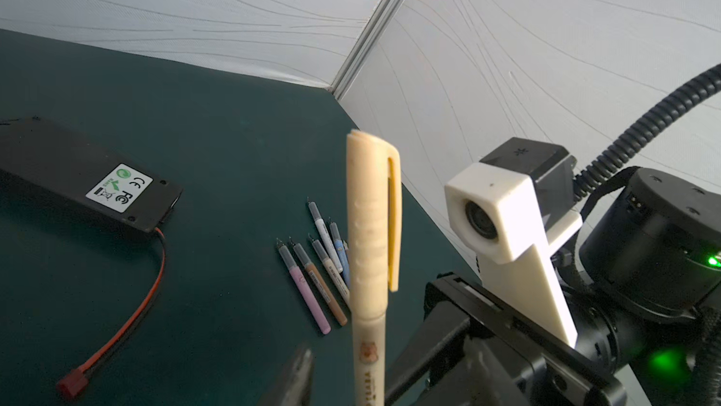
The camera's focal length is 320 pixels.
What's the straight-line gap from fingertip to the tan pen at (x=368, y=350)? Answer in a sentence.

The gap between the jaw tips and the tan pen at (x=368, y=350) is about 0.6 cm.

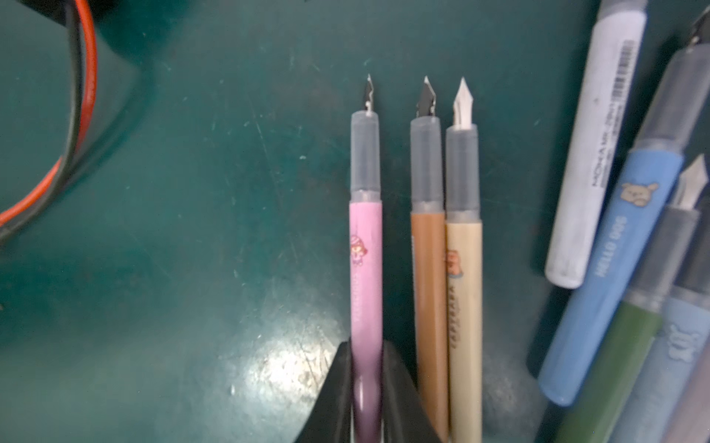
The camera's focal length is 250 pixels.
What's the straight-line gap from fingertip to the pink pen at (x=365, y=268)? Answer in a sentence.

The gap between the jaw tips and the pink pen at (x=365, y=268) is about 3.5 cm.

